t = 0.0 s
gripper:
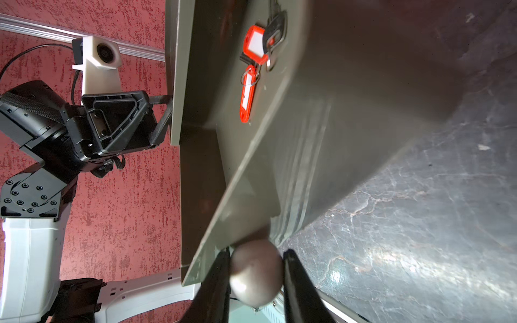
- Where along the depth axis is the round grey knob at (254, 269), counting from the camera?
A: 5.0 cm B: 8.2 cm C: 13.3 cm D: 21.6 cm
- B
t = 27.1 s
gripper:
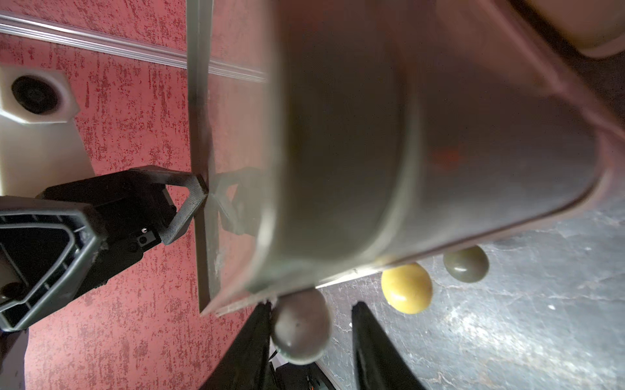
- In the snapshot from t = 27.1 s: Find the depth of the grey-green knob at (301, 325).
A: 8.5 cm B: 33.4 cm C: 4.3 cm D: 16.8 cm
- A
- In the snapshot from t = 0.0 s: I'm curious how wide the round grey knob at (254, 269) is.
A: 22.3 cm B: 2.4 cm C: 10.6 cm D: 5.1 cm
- B
